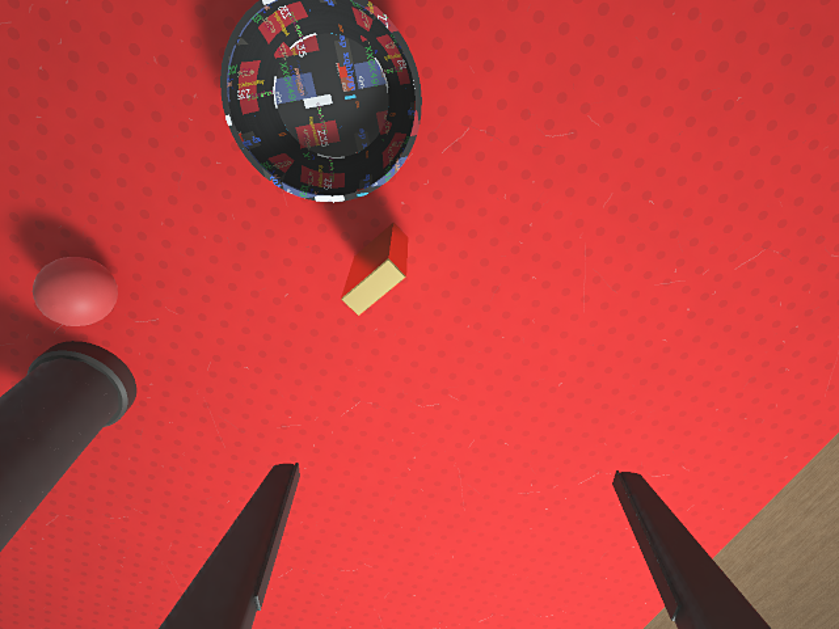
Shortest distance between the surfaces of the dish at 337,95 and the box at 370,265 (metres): 0.037
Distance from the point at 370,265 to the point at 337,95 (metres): 0.128
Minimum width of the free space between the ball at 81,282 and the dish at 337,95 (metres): 0.166
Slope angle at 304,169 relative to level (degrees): 59
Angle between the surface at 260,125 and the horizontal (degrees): 60
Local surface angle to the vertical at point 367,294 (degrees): 90
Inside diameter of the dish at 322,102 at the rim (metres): 0.122
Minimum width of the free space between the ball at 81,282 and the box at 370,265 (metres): 0.197
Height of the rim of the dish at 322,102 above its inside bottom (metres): 0.043
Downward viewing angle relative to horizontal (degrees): 63
